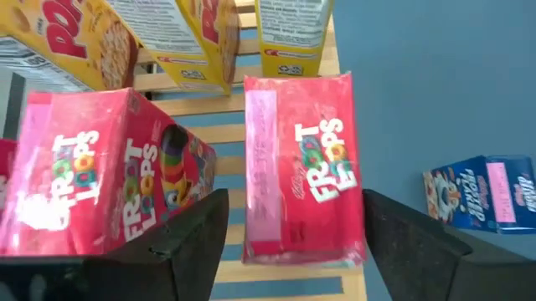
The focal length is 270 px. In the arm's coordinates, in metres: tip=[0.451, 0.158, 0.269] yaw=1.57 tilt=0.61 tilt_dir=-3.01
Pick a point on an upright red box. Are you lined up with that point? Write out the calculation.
Upright red box: at (306, 176)
Where the gripper would land, going straight down: (295, 200)
Gap right in the image ≈ 0.004 m
Gap up in the image ≈ 0.006 m
Image right, in the arm's axes = (cos(yaw), sin(yaw)) = (cos(1.57), sin(1.57)) = (0.001, 1.000)
Image up, in the arm's axes = (-sin(yaw), cos(yaw)) = (-1.000, 0.001)
Move = gap right × image right + gap up × image up = 0.004 × (0.001, 1.000) + 0.006 × (-1.000, 0.001) = (-0.006, 0.004) m
New position = tip + move = (0.451, 0.158) + (-0.006, 0.004) = (0.445, 0.162) m
Length of the move = √((-0.006)² + 0.004²) = 0.007 m
Lined up (within 0.02 m)? 0.007 < 0.02, so yes
